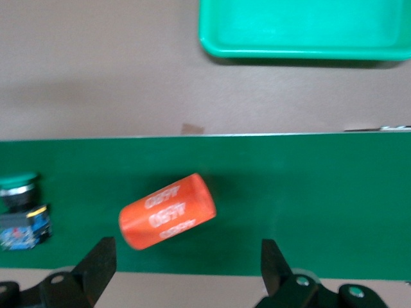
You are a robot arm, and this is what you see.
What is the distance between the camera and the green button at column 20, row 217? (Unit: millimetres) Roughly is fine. It's 253 mm away.
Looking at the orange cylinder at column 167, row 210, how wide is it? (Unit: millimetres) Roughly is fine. That'd be about 39 mm.
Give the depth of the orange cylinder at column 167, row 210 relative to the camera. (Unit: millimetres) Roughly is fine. I'd estimate 195 mm.
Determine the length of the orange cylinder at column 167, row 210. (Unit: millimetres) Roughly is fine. Estimated 77 mm.
